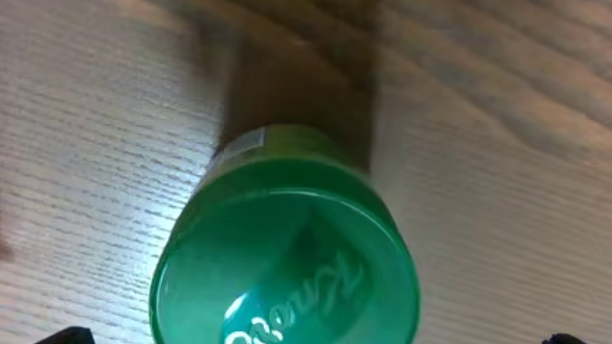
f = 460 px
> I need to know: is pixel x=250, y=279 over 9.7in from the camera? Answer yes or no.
No
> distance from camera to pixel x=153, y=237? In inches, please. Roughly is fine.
8
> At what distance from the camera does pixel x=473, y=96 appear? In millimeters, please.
184
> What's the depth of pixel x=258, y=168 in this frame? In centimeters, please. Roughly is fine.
11
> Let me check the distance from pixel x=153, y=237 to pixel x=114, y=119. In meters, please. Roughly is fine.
0.05
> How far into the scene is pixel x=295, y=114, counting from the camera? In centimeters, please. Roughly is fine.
18
